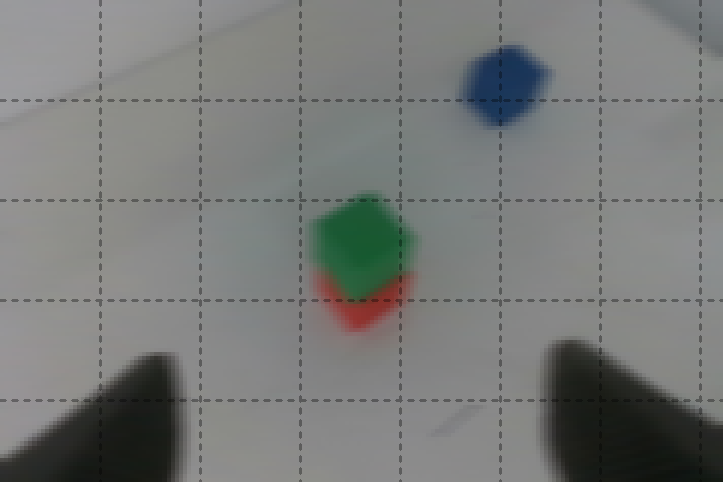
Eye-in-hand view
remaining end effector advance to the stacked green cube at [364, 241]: 278mm
